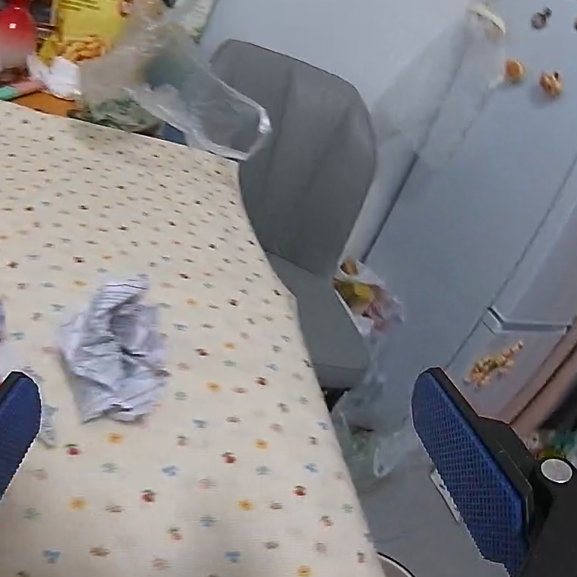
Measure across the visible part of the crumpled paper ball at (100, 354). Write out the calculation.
Physical size ~ 5.8 cm
Edges: (62, 362), (163, 343)
Size in pixels = sqrt((163 - 62)**2 + (362 - 343)**2) = 103 px
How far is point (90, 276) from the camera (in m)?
0.348
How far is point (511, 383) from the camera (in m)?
1.144
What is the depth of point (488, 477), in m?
0.068
